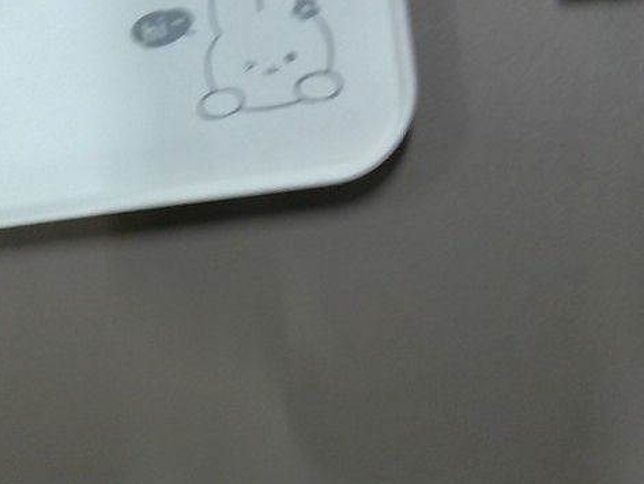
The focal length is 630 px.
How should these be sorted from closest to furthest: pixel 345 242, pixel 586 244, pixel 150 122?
pixel 586 244
pixel 345 242
pixel 150 122

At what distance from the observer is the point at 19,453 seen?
26.5 cm

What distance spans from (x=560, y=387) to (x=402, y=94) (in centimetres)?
11.7

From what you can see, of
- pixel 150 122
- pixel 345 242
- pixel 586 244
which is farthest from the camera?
pixel 150 122

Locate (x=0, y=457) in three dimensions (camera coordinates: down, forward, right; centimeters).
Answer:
(9.1, 26.7, -13.6)

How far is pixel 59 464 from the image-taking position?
0.855 feet

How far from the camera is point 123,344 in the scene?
0.258 meters

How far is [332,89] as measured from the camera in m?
0.241

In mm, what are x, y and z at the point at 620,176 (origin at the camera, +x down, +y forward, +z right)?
(-23, 216, 102)

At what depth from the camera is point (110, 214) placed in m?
0.263

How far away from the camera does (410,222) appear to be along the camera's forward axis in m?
0.233

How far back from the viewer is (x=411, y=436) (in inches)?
8.94

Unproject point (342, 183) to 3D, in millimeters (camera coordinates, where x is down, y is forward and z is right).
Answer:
(-22, 239, 8)

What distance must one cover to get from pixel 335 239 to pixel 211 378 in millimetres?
73

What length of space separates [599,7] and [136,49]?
18.2 centimetres

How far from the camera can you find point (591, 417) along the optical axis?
21.4 cm

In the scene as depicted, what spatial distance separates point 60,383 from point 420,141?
17.7cm

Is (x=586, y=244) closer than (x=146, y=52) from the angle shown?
Yes

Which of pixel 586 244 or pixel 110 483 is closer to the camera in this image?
pixel 586 244

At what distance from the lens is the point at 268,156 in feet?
0.803

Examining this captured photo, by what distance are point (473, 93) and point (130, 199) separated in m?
0.142

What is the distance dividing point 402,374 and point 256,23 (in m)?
0.148

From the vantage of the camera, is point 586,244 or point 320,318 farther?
point 320,318
